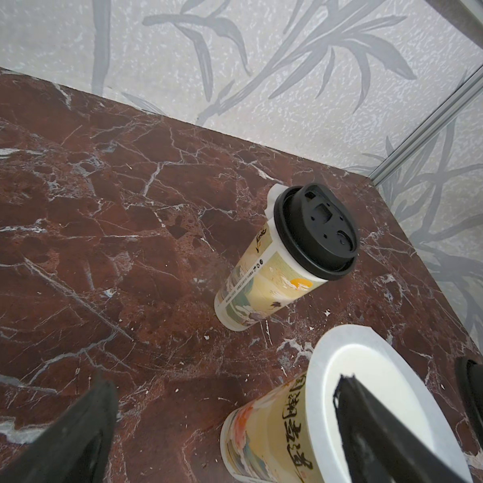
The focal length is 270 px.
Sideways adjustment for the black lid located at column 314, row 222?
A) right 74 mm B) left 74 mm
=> A)
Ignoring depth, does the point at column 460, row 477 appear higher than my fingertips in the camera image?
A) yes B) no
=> B)
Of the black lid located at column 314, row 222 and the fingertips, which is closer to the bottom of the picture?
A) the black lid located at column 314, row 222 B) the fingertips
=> B)
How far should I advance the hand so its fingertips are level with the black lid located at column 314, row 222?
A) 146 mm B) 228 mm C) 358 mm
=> A)
